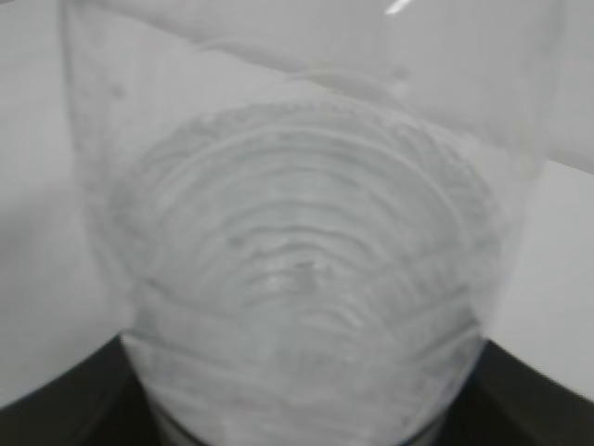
[request] What distance is pixel <31, 150> from the camera at? I need it in cm.
[reply] 43.6
[request] What's the z-distance of pixel <577, 311> from the camera? I need it in cm.
[reply] 28.8
[request] For this image, determine the depth of pixel <469, 116>. I need it in cm.
[reply] 41.2
[request] Measure the straight-line distance from pixel <31, 150> to pixel <557, 128>. I need it in cm.
[reply] 48.1
[request] What's the distance from my viewpoint to pixel <557, 128>? I need it in cm.
[reply] 40.2
